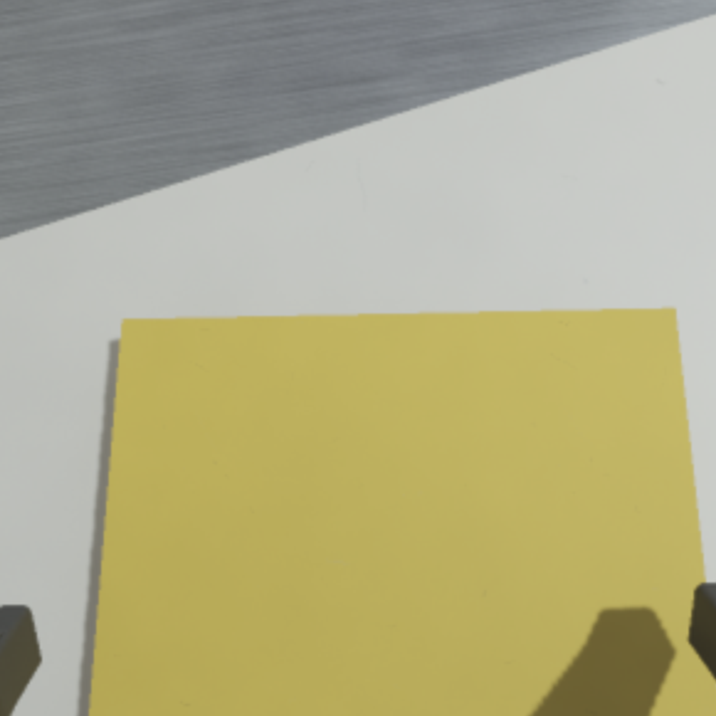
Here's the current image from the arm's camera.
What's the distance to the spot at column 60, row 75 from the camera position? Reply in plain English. It's 0.163 metres away.
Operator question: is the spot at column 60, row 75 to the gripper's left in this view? yes
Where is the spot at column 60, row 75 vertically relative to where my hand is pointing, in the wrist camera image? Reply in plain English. Jog 0.082 metres up.
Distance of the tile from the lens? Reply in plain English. Looks like 0.122 metres.
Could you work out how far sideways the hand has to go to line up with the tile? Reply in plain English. 0.007 metres right, more or less.
